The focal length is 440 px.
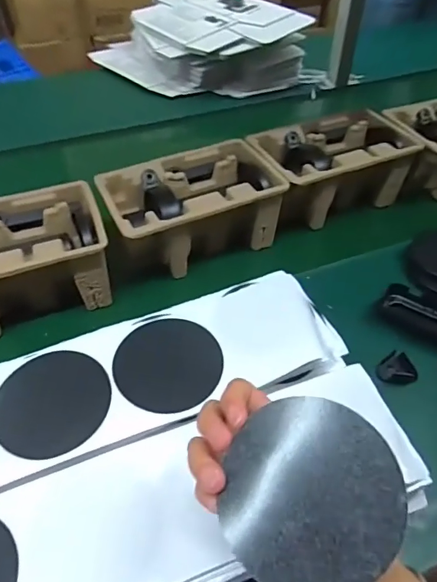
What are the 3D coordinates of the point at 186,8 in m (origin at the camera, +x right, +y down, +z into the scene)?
(-0.083, -0.729, 1.140)

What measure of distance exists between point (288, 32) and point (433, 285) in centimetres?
68.6

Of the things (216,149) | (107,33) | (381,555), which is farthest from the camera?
(107,33)

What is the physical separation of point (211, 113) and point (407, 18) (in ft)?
3.06

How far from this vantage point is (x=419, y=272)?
59.5cm

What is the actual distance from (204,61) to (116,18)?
3.108 ft

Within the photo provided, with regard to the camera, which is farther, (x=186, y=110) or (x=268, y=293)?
(x=186, y=110)

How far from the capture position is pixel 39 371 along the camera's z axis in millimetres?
384

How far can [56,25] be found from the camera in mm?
1643

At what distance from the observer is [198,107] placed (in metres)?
1.02

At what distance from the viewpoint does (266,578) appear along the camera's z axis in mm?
213

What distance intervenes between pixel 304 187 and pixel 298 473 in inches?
18.15

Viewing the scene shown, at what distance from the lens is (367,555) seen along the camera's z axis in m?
0.21

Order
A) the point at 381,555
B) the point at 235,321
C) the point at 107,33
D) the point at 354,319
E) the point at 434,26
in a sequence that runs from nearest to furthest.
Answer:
the point at 381,555 < the point at 235,321 < the point at 354,319 < the point at 434,26 < the point at 107,33

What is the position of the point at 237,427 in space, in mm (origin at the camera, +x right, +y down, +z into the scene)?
(11, 78, 252)

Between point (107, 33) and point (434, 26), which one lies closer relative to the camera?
point (434, 26)

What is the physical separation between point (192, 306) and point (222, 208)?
0.17m

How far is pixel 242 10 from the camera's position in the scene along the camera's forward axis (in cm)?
106.3

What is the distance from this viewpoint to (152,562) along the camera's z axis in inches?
11.87

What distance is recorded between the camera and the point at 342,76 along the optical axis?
102.6 centimetres

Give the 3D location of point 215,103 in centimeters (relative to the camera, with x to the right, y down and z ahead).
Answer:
(-0.8, -43.6, 102.7)

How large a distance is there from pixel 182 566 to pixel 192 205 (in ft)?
1.25

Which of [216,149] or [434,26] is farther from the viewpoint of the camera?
[434,26]
